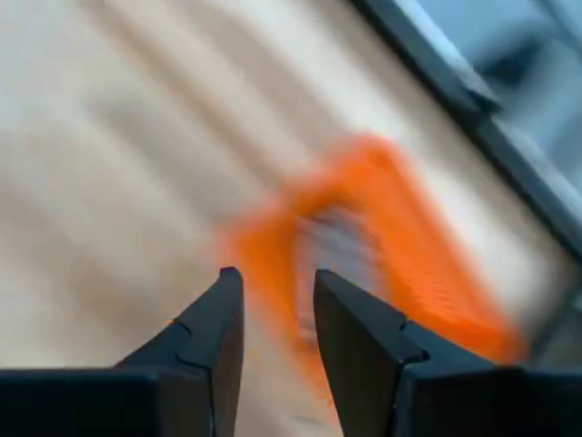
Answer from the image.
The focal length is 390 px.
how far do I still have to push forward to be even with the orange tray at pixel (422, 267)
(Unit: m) roughly 0.13 meters
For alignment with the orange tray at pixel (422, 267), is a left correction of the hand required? no
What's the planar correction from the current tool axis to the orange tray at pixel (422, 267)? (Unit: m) 0.10 meters to the right; 0.06 meters down
